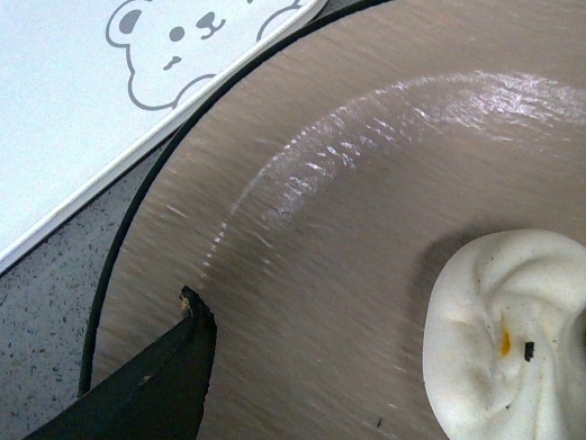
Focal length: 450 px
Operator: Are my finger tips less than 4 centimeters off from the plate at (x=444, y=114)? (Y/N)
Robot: N
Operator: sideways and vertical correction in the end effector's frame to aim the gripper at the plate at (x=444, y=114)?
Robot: right 2.1 centimeters and up 2.7 centimeters
